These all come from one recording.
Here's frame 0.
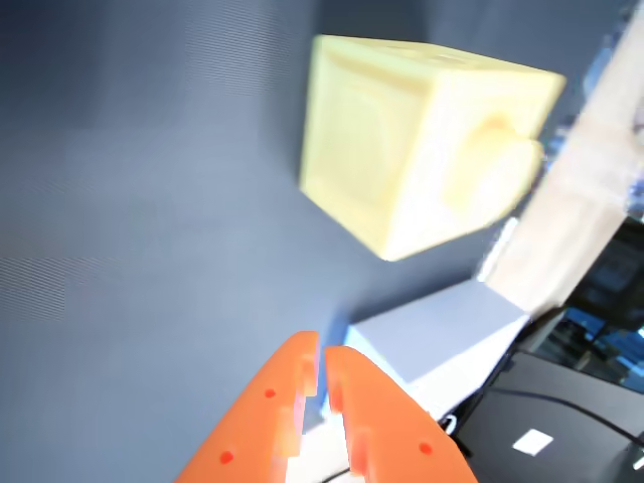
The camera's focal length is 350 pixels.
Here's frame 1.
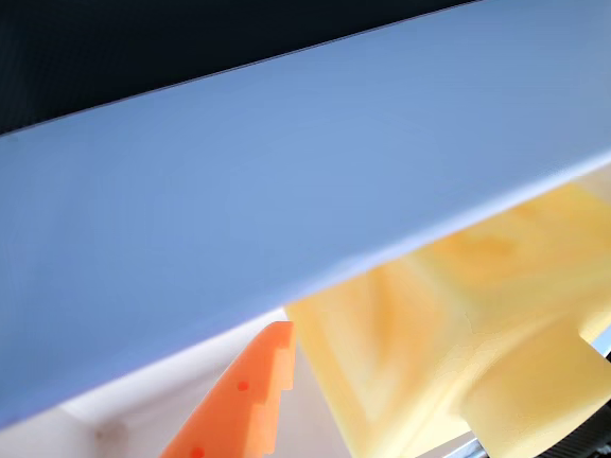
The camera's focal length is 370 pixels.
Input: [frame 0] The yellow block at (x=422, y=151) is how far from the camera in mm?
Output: 132 mm
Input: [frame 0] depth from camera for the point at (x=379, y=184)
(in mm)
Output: 150 mm
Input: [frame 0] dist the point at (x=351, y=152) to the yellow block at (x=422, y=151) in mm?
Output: 36 mm
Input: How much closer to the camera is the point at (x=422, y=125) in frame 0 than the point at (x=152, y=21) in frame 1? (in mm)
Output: 20 mm
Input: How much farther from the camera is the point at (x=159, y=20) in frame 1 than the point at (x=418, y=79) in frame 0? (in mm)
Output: 24 mm
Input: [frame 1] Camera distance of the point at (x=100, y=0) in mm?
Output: 135 mm
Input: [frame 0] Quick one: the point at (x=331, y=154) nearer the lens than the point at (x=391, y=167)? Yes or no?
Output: no
